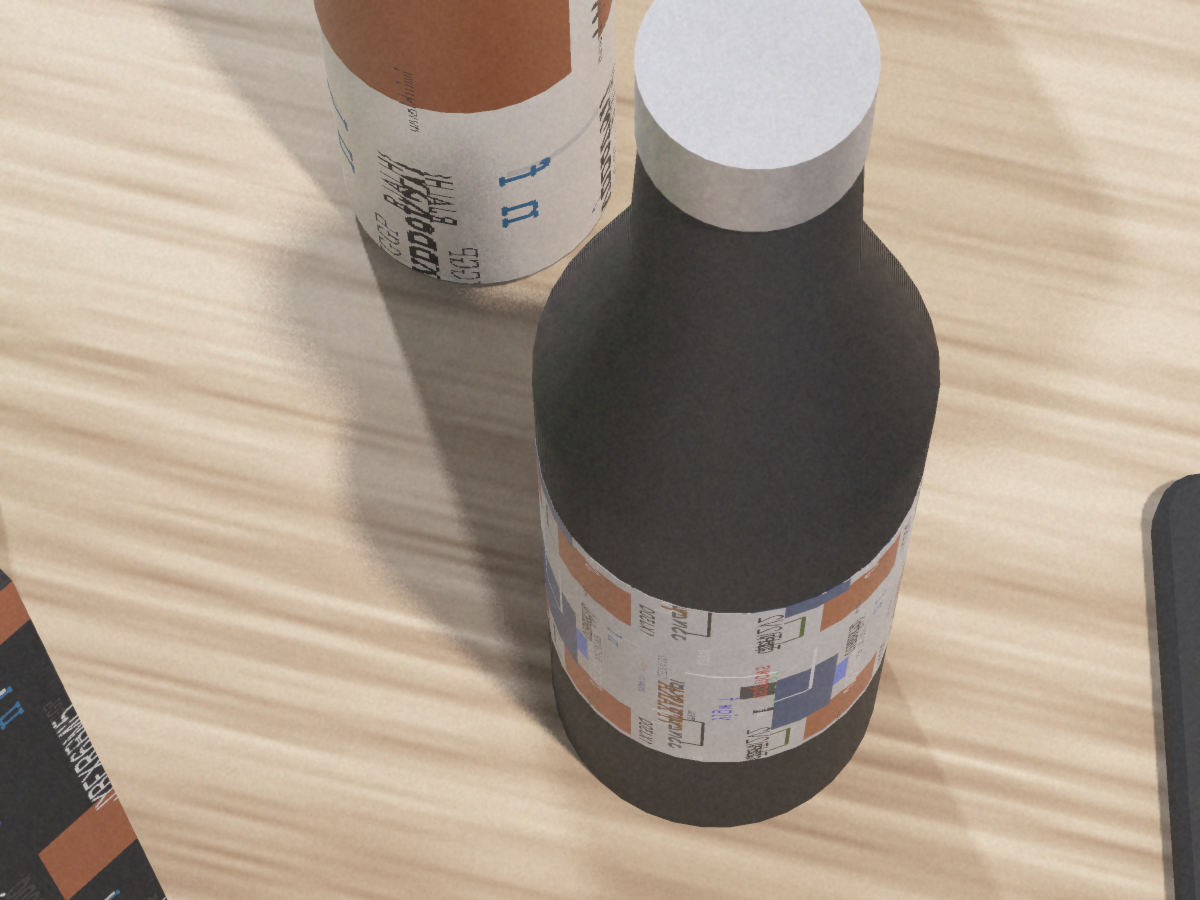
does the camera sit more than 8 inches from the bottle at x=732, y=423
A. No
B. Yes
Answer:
B
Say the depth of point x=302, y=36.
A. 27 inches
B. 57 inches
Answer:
A
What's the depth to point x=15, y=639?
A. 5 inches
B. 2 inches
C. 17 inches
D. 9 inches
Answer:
C
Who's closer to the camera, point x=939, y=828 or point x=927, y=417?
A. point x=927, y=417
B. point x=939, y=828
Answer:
A
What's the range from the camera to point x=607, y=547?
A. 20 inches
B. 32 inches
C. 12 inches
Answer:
A
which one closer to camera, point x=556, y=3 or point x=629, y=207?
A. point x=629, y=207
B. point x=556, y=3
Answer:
A
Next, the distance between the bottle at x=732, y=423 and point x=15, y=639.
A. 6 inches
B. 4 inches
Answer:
B
